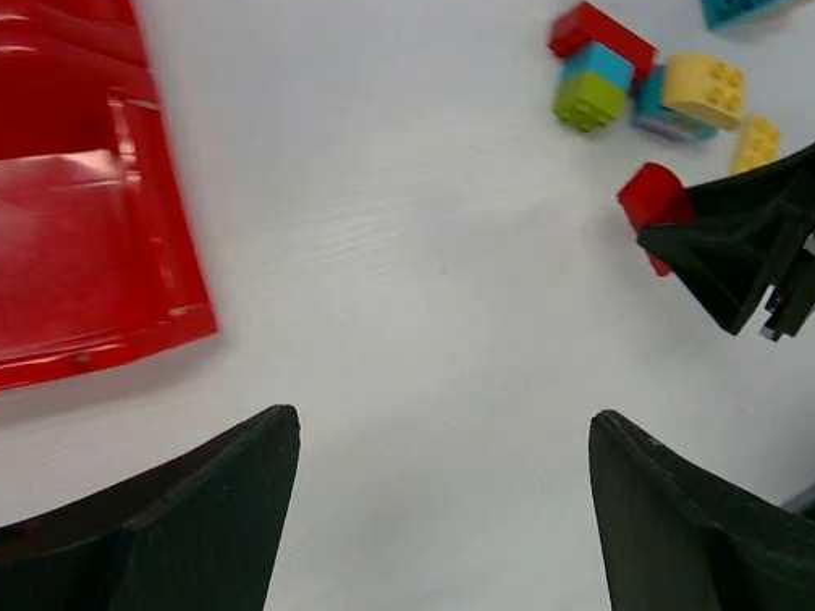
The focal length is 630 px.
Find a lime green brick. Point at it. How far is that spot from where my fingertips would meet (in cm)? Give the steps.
Where the fingertips would meet: at (438, 421), depth ≈ 14.9 cm
Lime green brick: at (589, 101), depth ≈ 37.9 cm
Forward = object depth − fingertip depth = 37.9 − 14.9 = 23.0 cm
Right of the fingertips ≈ 8.2 cm
Down from the fingertips ≈ -16.7 cm
Distance = √(forward² + right² + down²) = √(23.0² + 8.2² + (-16.7)²) = 29.6 cm
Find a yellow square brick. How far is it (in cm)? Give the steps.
Location: (704, 88)
Opposite edges: (667, 73), (742, 103)
Apparent size = √((742 − 667)² + (103 − 73)²) = 81 px
Physical size ≈ 5.2 cm
Distance from the camera = focal length × physical size ÷ apparent size = 630 × 5.2 ÷ 81 = 40.4 cm
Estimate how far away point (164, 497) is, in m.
0.090
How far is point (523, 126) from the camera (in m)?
0.394
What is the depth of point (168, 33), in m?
0.303
